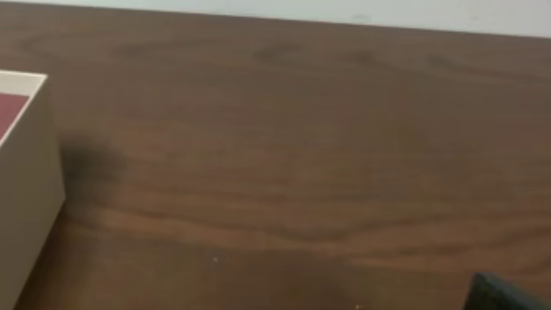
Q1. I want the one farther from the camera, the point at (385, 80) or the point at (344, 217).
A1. The point at (385, 80) is further away.

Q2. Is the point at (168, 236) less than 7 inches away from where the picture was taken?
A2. No

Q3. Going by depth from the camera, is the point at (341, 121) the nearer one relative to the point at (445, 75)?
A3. Yes

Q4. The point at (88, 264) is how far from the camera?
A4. Roughly 11.7 inches from the viewpoint.

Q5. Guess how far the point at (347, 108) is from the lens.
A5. Roughly 18.0 inches from the viewpoint.

